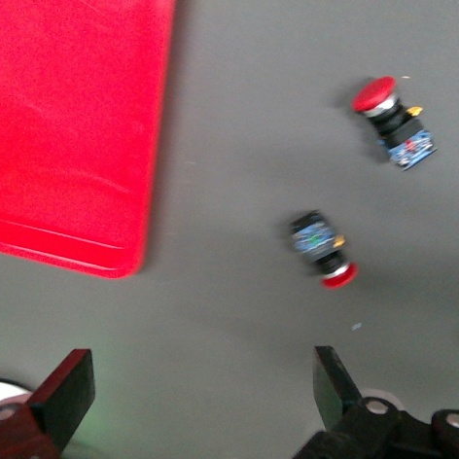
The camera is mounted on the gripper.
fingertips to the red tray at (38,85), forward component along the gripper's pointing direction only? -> The red tray at (38,85) is 213 millimetres ahead.
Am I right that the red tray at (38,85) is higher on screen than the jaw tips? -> Yes.
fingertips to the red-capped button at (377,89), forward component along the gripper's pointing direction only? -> The red-capped button at (377,89) is 162 millimetres ahead.
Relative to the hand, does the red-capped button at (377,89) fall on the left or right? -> Should be right.
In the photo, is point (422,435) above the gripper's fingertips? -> No.
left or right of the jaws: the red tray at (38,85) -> From what I can see, left.
